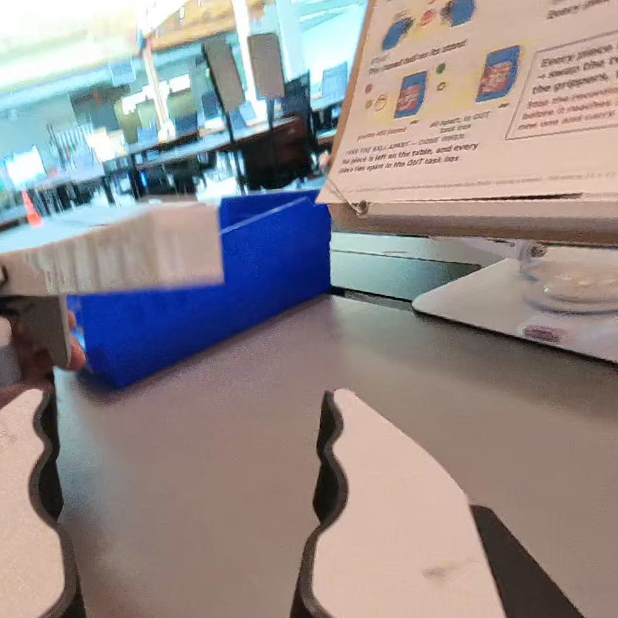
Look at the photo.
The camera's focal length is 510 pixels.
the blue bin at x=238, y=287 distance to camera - 20 inches.
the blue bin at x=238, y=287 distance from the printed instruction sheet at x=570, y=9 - 11 inches.
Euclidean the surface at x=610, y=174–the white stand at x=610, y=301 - 6 inches.
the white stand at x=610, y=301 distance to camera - 17 inches.
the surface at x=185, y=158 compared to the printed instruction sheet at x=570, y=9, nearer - The printed instruction sheet at x=570, y=9.
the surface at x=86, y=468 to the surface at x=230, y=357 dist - 7 inches.
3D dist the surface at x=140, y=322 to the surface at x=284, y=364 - 5 inches.
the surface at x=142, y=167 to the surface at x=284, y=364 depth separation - 137 inches.
